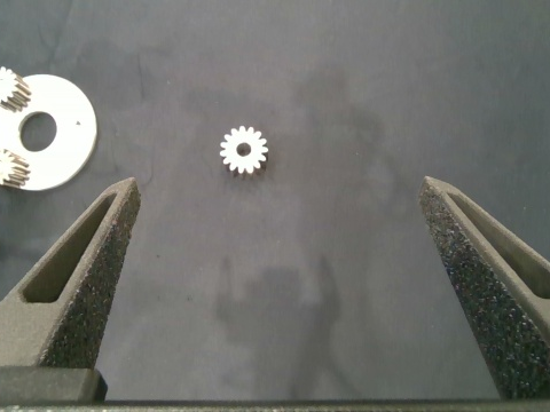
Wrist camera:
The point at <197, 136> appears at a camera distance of 0.420 m.
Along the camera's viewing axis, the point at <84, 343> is 0.079 m out.
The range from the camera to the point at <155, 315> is 0.393 m.
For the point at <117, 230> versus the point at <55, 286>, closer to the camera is the point at <55, 286>.
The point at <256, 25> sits 0.440 m from the camera.
